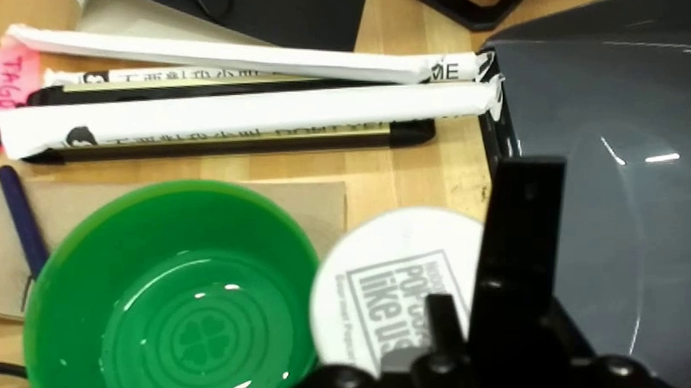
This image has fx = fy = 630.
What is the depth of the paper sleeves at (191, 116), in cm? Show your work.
Actual size ≈ 25.8 cm
Edges: (0, 135), (500, 87)
Size in pixels = √((500 - 0)² + (135 - 87)²) = 502 px
Depth = focal length × actual size / size in pixels = 630 × 25.8 / 502 = 32.4 cm
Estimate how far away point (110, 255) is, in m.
0.280
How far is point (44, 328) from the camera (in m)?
0.255
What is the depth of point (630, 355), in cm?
29.1
